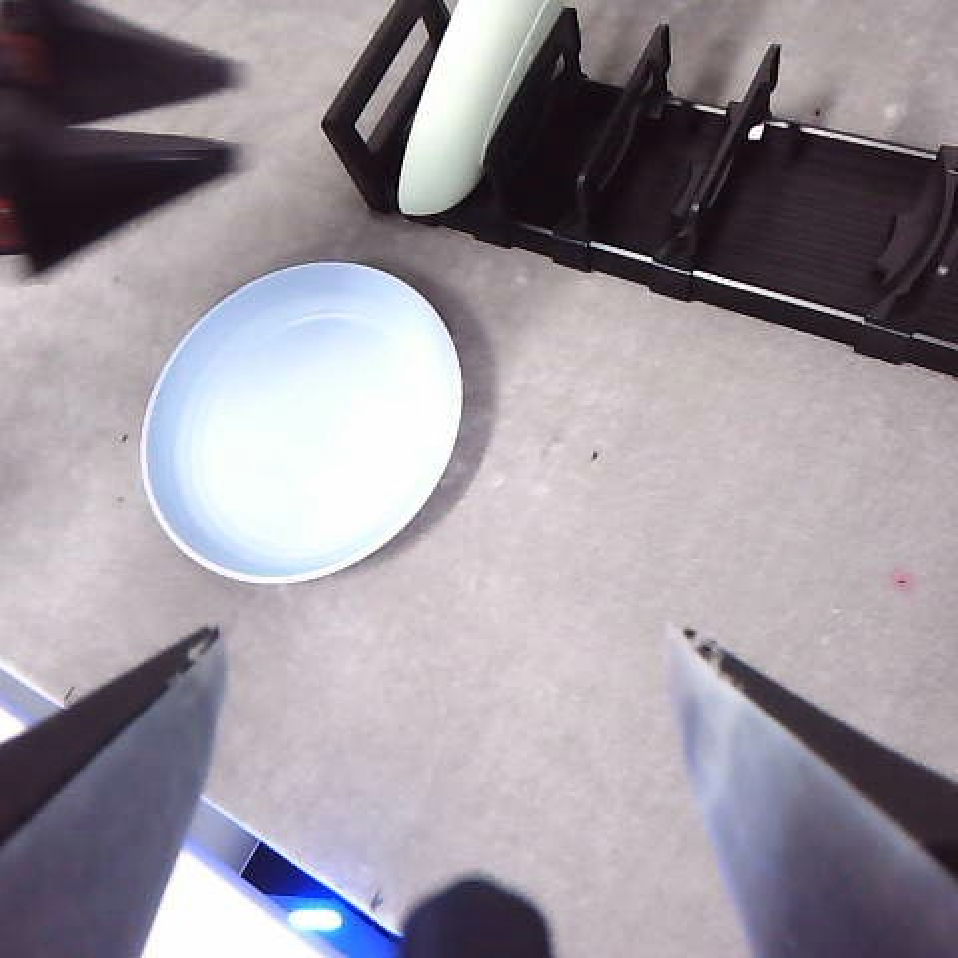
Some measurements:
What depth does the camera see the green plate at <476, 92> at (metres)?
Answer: Roughly 0.42 metres from the viewpoint.
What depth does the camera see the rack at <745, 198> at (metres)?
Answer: Roughly 0.50 metres from the viewpoint.
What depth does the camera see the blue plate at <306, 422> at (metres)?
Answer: Roughly 0.54 metres from the viewpoint.
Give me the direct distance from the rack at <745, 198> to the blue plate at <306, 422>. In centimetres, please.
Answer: Around 28 centimetres.
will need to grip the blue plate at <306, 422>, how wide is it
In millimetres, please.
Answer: About 198 millimetres.
